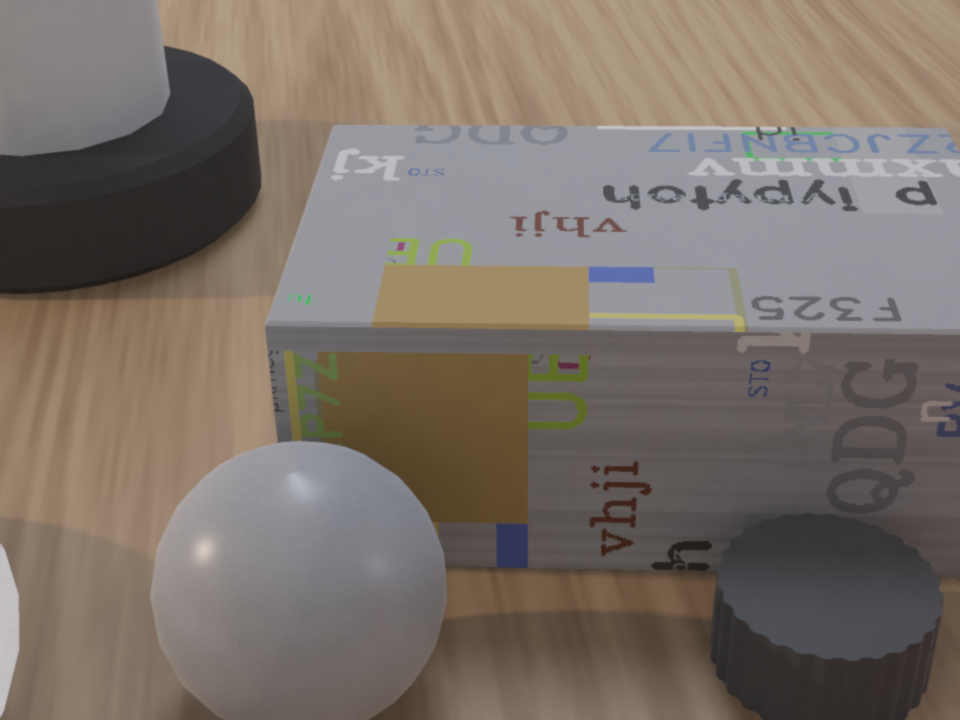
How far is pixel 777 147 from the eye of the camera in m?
0.367

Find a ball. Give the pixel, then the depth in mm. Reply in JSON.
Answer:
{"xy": [299, 586], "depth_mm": 256}

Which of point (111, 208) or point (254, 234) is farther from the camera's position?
point (254, 234)

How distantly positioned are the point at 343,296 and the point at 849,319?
10.4 cm

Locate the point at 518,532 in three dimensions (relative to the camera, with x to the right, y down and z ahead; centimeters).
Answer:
(0.9, 3.8, 32.4)

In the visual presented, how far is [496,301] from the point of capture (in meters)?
0.304

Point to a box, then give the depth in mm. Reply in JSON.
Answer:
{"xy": [633, 334], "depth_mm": 295}

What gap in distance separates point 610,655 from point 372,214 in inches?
4.48

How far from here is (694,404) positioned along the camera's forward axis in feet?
0.996

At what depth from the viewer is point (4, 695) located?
0.267 metres

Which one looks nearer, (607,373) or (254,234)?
(607,373)

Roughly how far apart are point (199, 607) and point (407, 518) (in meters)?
0.041

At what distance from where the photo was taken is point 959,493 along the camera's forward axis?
0.312m

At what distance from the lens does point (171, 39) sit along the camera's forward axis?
627 mm

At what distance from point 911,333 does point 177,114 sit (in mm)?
264

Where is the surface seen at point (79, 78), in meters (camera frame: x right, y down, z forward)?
(-0.119, -0.084, 0.436)

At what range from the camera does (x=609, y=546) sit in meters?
0.325

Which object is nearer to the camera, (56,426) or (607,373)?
(607,373)

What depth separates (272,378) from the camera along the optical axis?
30.6 centimetres
